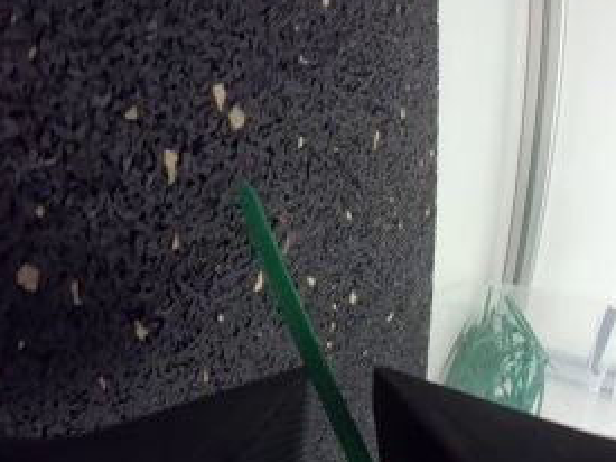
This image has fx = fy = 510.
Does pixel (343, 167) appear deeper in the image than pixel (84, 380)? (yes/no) Yes
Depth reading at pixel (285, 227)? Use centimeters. 15.1 cm
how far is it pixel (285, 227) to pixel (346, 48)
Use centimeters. 6.1 cm
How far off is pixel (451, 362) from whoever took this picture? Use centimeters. 46.6 cm
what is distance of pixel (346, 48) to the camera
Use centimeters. 15.6 cm
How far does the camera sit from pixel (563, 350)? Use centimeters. 44.5 cm
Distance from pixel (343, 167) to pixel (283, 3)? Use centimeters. 6.5 cm
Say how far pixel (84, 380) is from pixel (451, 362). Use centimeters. 42.4 cm
